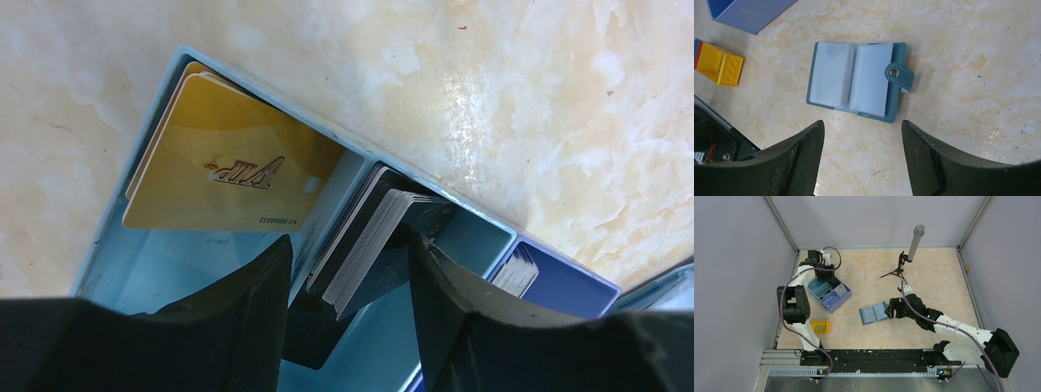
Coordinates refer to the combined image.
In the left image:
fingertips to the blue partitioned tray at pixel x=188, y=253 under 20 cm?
Yep.
